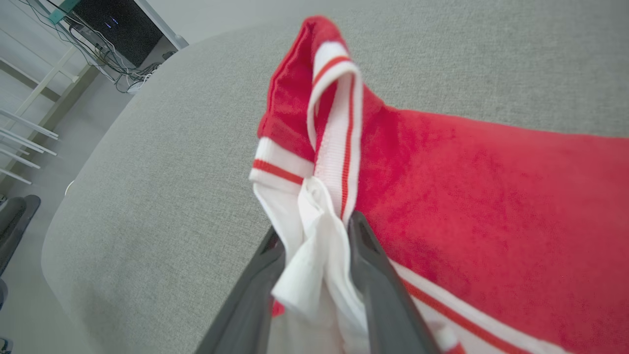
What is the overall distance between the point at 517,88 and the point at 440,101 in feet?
0.17

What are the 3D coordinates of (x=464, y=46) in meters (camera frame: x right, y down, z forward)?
(0.121, -0.119, 0.190)

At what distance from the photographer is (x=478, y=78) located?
0.588 feet

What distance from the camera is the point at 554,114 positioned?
0.14 meters

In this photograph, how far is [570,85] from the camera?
14.9 centimetres

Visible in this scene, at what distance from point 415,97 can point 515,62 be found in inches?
3.08

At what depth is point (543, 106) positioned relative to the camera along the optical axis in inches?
5.89

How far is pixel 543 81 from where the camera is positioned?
15.9cm

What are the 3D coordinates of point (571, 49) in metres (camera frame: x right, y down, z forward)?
(0.185, -0.106, 0.163)

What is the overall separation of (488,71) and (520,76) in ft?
0.07

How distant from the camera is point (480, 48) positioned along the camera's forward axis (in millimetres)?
188

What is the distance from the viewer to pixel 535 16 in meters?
0.18

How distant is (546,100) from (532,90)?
1.3 centimetres

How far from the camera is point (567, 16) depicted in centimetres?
17.4

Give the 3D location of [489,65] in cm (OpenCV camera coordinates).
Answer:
(13.4, -10.0, 18.1)

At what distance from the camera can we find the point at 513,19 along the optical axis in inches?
7.40
